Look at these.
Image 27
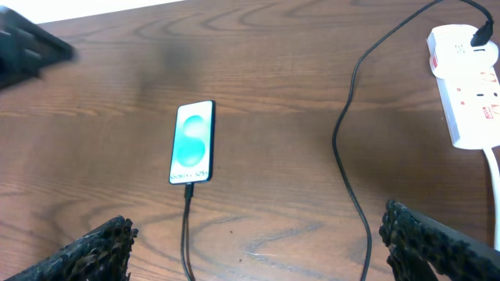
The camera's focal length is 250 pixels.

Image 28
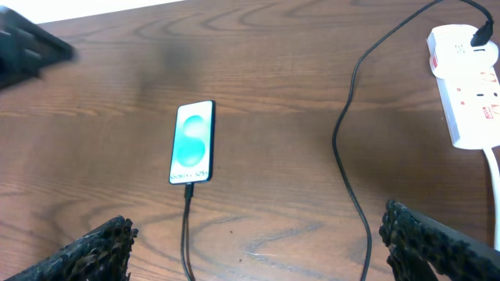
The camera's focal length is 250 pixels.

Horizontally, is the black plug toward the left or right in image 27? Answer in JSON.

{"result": "right"}

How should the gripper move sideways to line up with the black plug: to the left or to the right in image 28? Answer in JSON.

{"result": "right"}

